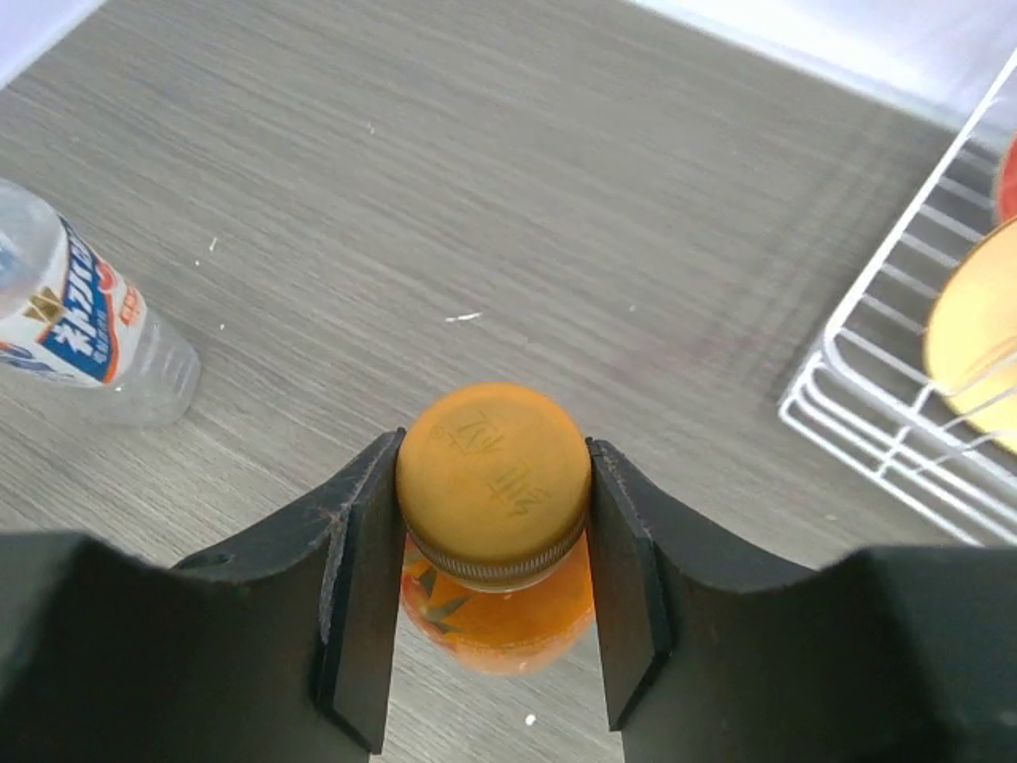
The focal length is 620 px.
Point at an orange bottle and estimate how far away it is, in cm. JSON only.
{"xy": [493, 468], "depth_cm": 12.0}
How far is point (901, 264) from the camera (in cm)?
41.5
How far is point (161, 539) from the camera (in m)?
0.36
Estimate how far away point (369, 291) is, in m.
0.42
